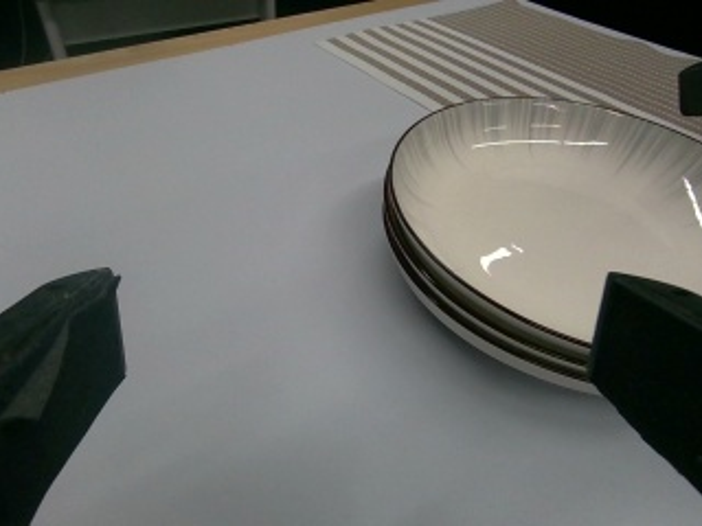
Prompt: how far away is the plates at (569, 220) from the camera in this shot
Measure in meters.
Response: The depth is 0.274m.

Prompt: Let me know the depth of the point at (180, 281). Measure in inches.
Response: Estimated at 8.8in.

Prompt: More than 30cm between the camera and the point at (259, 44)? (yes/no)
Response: yes

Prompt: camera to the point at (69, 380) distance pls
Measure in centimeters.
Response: That's 6.7cm.

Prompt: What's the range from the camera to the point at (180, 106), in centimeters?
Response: About 34.5cm.

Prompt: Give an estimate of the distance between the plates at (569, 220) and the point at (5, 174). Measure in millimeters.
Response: approx 327mm

